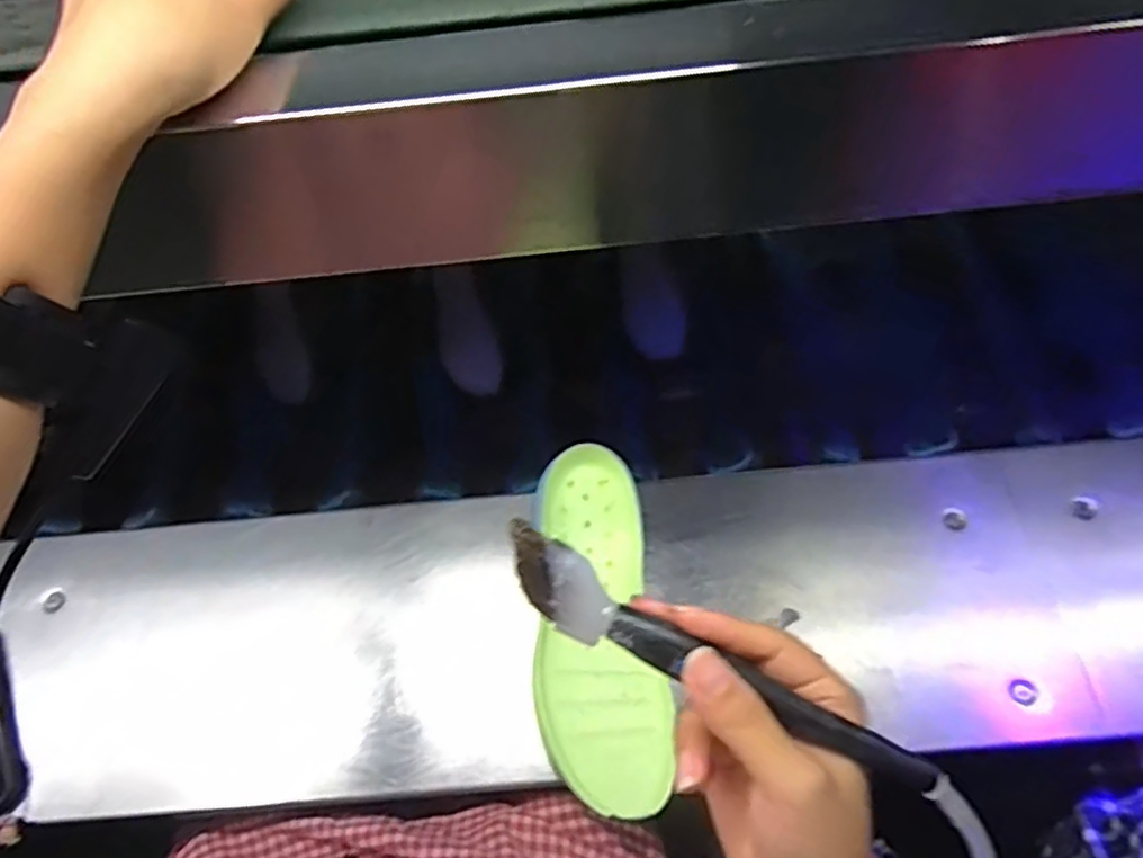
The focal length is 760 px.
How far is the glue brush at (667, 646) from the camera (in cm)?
28.5
